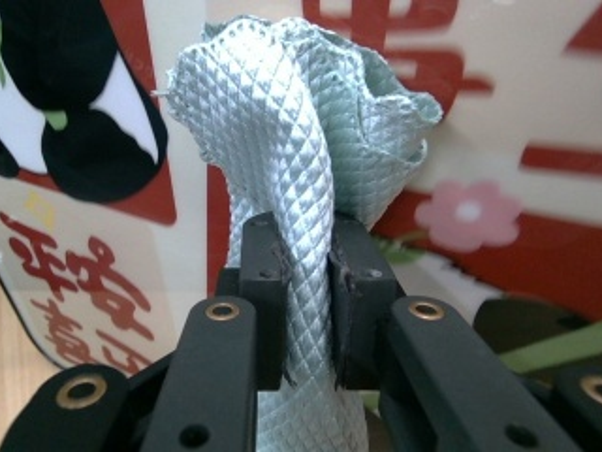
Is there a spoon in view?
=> No.
The cloth @ (311, 142) is less than 10 cm from camera, true? (Y/N)
=> Y.
Camera-to-board @ (525, 121) range?
=> Roughly 7.9 cm.
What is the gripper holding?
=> A pale, textured cloth.
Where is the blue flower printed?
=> The printed flower is pink, not blue; it's on the right.
